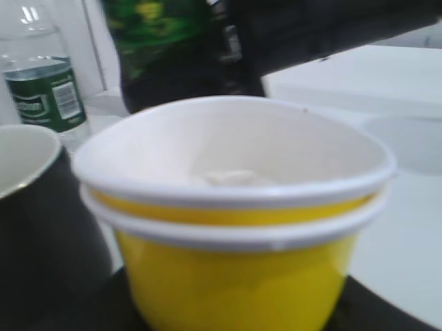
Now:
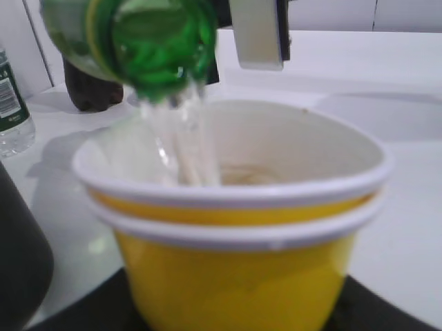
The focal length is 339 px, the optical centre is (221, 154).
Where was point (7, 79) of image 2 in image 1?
[70, 83]
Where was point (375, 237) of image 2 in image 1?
[440, 272]
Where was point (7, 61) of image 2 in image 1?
[70, 66]
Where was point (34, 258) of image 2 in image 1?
[96, 262]
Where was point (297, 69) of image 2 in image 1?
[347, 84]
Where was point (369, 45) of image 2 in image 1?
[425, 62]
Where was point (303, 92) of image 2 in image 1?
[355, 108]
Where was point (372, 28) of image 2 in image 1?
[425, 44]
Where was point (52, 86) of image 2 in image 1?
[104, 90]
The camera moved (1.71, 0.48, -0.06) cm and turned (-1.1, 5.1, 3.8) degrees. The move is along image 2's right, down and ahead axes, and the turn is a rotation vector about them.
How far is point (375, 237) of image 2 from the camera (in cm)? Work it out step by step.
In image 1: (440, 272)
Lens distortion: small
Corrected for the turn = (440, 272) rotated by (1.1, -5.1, -3.8) degrees = (405, 246)
Disparity in x = 405 - 375 = 30 px
Pixels from centre = 405 - 221 = 184 px
Depth = (focal length * move right - pixels from centre * move ahead) / disparity = (339 * 1.71 - 184 * (-0.06)) / 30 = (579.69 - (-11.04)) / 30 = 590.73 / 30 = 19.7 cm
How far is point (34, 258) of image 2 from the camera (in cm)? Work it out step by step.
In image 1: (96, 262)
Lens distortion: small
Corrected for the turn = (96, 262) rotated by (1.1, -5.1, -3.8) degrees = (69, 268)
Disparity in x = 69 - 34 = 35 px
Pixels from centre = 69 - 221 = -152 px
Depth = (focal length * move right - pixels from centre * move ahead) / disparity = (339 * 1.71 - (-152) * (-0.06)) / 35 = (579.69 - 9.12) / 35 = 570.57 / 35 = 16.3 cm
